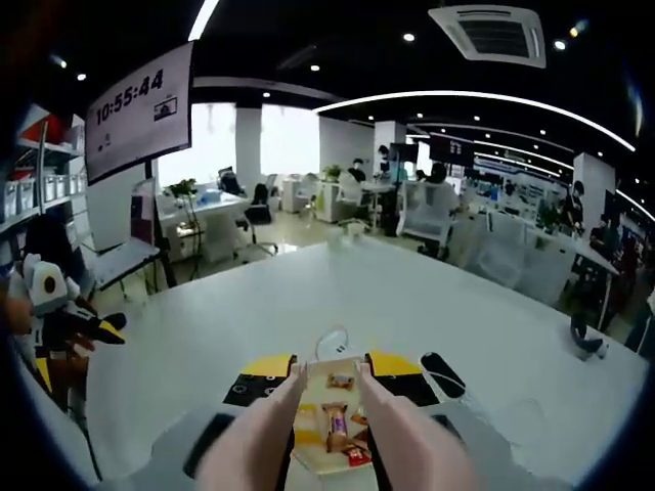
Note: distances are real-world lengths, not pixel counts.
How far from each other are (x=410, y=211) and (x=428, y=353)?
5.816 feet

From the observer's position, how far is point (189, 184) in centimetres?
222.4

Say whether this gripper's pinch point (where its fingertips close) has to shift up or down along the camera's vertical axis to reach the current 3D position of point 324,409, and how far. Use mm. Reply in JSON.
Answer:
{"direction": "down", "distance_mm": 186}

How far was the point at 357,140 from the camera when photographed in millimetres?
5770

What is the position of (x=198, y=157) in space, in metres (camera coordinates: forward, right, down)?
(3.513, -2.735, -1.978)

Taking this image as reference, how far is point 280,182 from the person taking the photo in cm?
453.8

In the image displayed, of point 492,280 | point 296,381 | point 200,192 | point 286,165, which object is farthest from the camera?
point 286,165

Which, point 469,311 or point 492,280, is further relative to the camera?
point 492,280

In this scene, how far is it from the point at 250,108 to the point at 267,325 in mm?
5087

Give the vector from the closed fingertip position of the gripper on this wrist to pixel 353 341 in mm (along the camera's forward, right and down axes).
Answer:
(295, 34, 127)

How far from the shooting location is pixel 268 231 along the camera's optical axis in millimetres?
3521

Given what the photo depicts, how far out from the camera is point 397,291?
60.4 cm

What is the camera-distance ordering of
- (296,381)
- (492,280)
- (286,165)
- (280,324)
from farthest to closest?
(286,165)
(492,280)
(280,324)
(296,381)

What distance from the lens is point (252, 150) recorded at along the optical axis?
13.994 ft

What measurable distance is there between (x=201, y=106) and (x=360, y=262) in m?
4.76

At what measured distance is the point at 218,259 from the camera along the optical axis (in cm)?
244.1

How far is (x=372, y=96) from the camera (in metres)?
3.48

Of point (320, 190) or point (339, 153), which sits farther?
point (339, 153)

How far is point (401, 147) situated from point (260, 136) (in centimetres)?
311.8

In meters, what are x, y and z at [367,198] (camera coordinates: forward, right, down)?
(3.647, 0.630, -0.944)

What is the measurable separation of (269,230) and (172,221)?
80.36 inches

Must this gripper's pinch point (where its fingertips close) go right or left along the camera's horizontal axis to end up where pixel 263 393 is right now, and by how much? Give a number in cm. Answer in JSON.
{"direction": "left", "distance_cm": 3.7}

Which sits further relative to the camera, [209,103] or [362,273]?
[209,103]

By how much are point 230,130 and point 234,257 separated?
311.6cm

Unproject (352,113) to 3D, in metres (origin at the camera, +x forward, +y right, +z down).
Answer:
(5.245, 0.600, -4.013)

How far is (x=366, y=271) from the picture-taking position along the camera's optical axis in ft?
2.34

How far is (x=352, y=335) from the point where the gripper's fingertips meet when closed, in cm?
33.7
